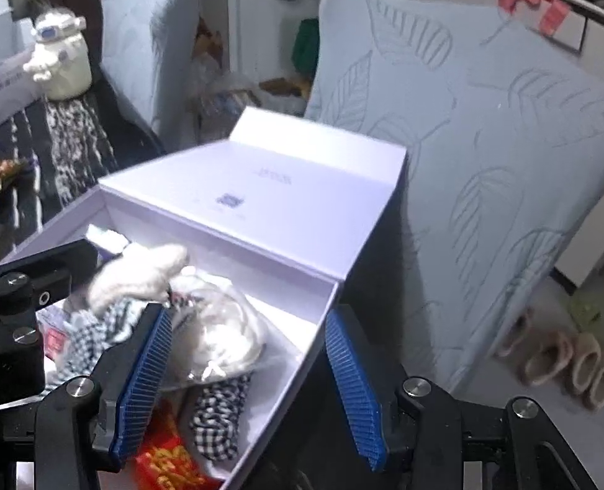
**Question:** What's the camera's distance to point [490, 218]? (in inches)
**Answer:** 15.3 inches

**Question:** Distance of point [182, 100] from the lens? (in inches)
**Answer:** 22.0 inches

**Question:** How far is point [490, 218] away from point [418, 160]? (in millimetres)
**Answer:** 113 millimetres

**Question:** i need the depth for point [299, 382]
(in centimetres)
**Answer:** 22.9 centimetres

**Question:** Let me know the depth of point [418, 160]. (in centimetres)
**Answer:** 44.2 centimetres

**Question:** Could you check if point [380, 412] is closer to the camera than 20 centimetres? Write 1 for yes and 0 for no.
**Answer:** 1

